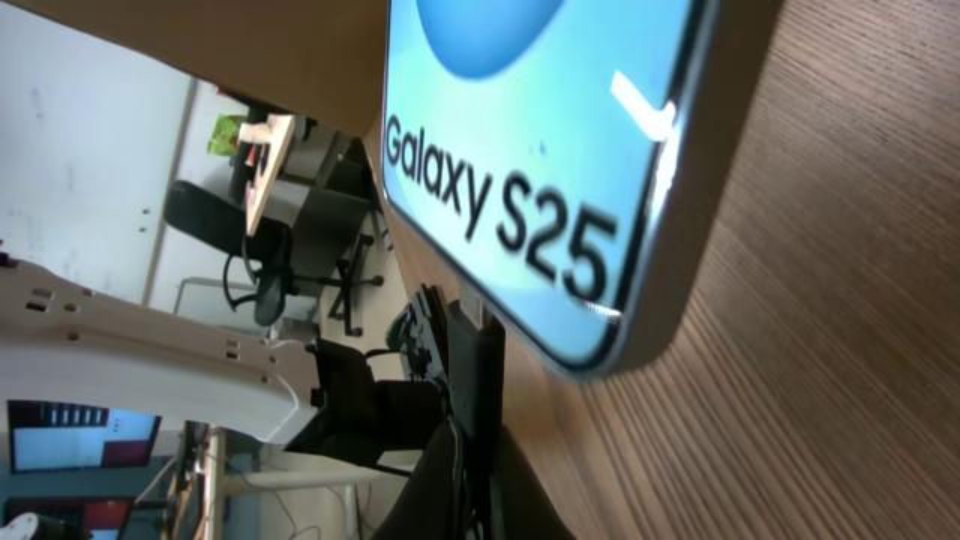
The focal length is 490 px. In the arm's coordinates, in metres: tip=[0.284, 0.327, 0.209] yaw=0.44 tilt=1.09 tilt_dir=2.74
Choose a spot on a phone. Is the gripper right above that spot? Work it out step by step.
Phone: at (567, 102)
Going straight down, the gripper lands at: (849, 429)
Offset right in the image ~ 0.054 m (measured in the arm's xy plane; from this camera angle, the point appears left of the landing spot)
Offset up in the image ~ 0.034 m
Image right, in the arm's axes = (cos(yaw), sin(yaw)) = (cos(0.44), sin(0.44)) = (0.905, 0.426)
Image up, in the arm's axes = (-sin(yaw), cos(yaw)) = (-0.426, 0.905)
Move = offset right * image right + offset up * image up = 0.054 * (0.905, 0.426) + 0.034 * (-0.426, 0.905) = (0.034, 0.054) m
Goal = tip + move = (0.284, 0.327) + (0.034, 0.054) = (0.318, 0.381) m
Distance to move = sqrt(0.034**2 + 0.054**2) = 0.064 m
Lined up (within 0.02 m)? 0.064 >= 0.02, so no
